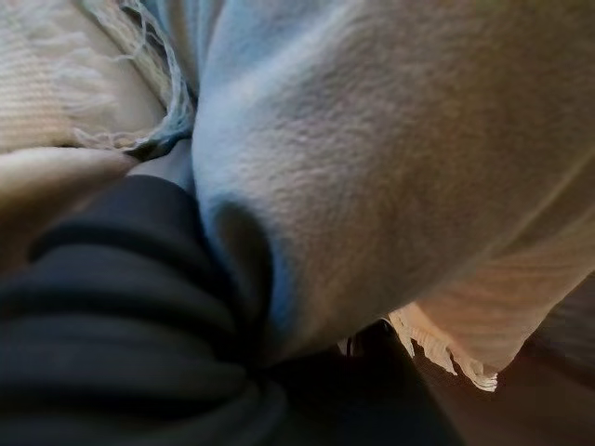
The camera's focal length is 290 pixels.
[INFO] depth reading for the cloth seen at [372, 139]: 5.5 cm
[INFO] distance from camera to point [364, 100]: 5.4 cm
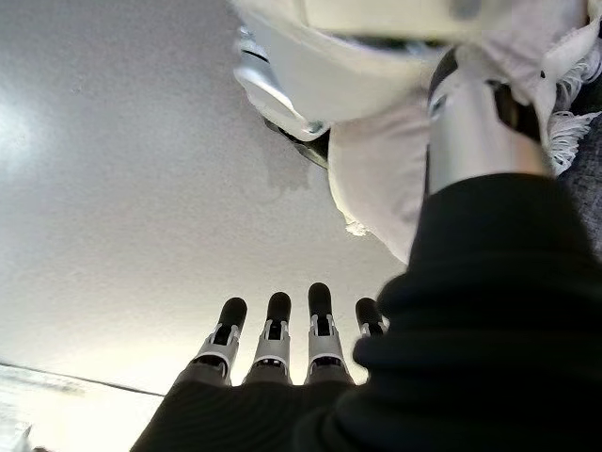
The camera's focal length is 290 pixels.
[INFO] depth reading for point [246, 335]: 58.0 cm
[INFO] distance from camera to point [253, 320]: 57.2 cm
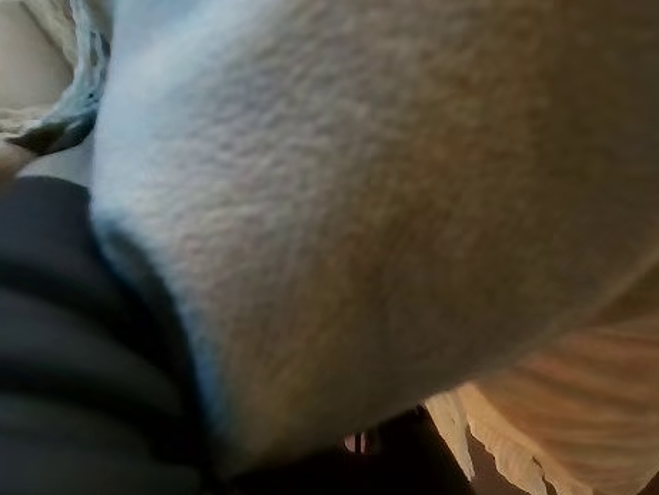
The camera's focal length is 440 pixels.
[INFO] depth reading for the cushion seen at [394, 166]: 5.7 cm
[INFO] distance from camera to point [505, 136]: 5.9 cm
